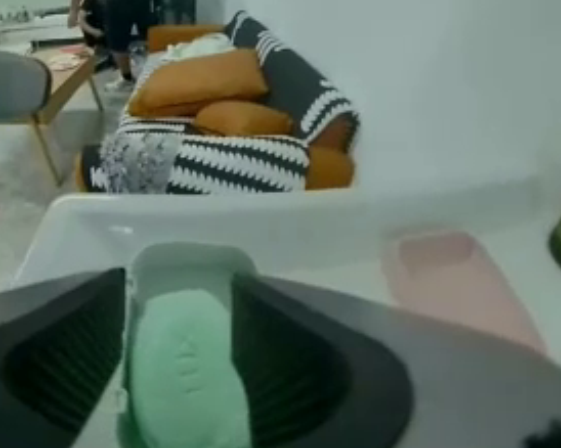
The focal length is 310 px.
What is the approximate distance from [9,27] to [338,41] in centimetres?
344.0

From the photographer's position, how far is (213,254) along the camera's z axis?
202mm

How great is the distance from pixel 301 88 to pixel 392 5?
0.367 metres

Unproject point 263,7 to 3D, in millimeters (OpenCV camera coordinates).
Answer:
(-26, -1056, 1292)

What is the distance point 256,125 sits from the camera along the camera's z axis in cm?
81.0

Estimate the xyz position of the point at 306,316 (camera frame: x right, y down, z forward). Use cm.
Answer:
(0.7, 2.5, 9.0)

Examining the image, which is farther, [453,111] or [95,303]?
[453,111]

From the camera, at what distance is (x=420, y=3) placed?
45.1 centimetres

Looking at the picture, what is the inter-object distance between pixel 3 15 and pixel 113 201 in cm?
413.6

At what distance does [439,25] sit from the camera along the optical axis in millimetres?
434

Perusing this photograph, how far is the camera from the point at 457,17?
15.55 inches

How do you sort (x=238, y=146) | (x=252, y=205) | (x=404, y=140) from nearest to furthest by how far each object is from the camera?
(x=252, y=205), (x=404, y=140), (x=238, y=146)

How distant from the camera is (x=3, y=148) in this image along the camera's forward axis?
124.4cm

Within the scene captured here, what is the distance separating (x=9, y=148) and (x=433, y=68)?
193.9 centimetres

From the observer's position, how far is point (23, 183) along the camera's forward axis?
114.1cm

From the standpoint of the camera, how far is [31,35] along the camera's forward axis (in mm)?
1965

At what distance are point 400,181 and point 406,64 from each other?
221 mm

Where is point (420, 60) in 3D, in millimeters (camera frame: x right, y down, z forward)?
(262, -263, 496)

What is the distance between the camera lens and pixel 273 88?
981mm

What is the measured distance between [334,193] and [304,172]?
47.3 cm

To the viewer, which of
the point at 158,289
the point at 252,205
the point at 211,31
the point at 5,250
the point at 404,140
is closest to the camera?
the point at 158,289

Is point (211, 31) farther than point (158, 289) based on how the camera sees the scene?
Yes

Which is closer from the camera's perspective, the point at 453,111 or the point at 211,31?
the point at 453,111
